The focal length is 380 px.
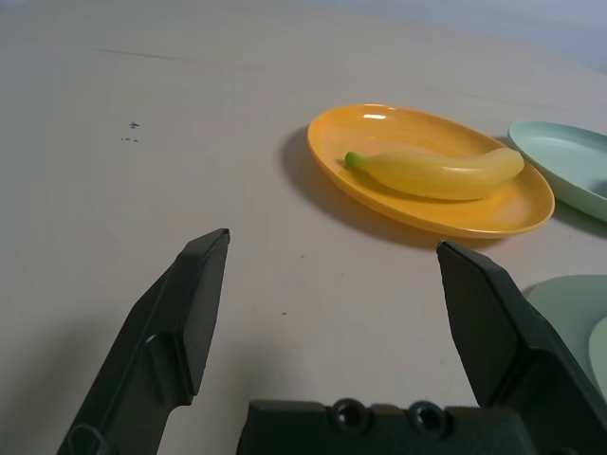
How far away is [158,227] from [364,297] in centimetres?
12.1

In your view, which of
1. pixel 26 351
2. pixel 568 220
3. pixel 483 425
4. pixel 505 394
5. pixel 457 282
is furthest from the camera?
pixel 568 220

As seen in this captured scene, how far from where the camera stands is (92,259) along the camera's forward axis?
0.189 meters

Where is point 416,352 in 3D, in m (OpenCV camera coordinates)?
(0.054, 0.059, 0.179)

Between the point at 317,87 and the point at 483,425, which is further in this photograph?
the point at 317,87

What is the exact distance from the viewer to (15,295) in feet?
0.551

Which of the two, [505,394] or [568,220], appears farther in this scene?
[568,220]

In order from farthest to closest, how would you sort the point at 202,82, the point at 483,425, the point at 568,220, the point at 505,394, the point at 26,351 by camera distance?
1. the point at 202,82
2. the point at 568,220
3. the point at 26,351
4. the point at 505,394
5. the point at 483,425

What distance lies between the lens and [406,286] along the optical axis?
0.210 meters

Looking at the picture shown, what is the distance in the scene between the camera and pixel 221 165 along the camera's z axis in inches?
10.67

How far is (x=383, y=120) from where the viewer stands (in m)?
0.345

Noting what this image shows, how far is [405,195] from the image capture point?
10.74 inches

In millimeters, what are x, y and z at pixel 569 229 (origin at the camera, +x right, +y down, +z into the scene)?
(196, 0, 273)

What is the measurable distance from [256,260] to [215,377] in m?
0.072

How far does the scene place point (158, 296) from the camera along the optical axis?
0.087 m

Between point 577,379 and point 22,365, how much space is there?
0.180m

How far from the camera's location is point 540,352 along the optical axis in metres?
0.077

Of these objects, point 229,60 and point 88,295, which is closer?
point 88,295

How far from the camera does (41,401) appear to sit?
138mm

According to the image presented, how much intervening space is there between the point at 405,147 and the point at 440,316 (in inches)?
7.08

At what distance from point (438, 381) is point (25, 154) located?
287 millimetres

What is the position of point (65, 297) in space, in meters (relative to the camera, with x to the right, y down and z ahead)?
(-0.109, 0.031, 0.171)

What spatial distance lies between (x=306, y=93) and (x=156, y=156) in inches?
7.51
